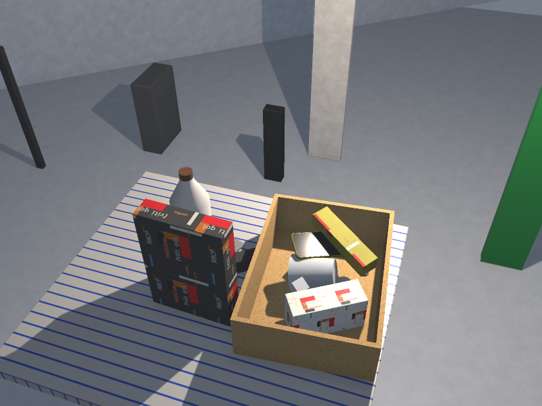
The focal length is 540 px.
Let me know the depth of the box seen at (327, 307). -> 113.3 centimetres.
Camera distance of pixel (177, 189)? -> 114.9 centimetres.
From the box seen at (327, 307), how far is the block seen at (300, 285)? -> 8.6 centimetres.
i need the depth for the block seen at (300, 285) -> 118.8 centimetres.
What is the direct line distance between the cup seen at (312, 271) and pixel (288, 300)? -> 9.8 centimetres.
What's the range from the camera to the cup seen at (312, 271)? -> 121.0 centimetres.
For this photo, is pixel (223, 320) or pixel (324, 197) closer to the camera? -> Pixel (223, 320).
